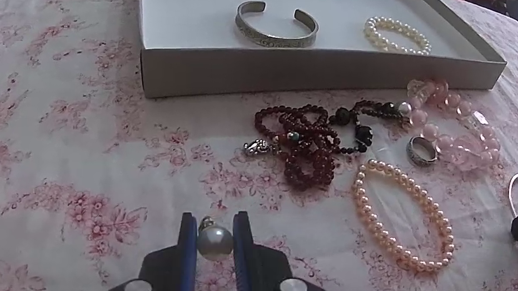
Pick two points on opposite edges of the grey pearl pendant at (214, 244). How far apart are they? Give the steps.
Actual span ≈ 1.4 cm
Edges: (214, 222), (214, 259)
Apparent span = 259 - 222 = 37 px
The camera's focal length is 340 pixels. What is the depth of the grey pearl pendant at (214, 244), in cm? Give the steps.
Distance = focal length × actual span / apparent span = 340 × 1.4 / 37 = 12.9 cm
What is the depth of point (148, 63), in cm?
17.6
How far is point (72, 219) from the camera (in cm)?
14.1
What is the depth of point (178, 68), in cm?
18.2
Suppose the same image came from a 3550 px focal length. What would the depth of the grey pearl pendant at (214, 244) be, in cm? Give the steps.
Distance = focal length × actual span / apparent span = 3550 × 1.4 / 37 = 134.3 cm
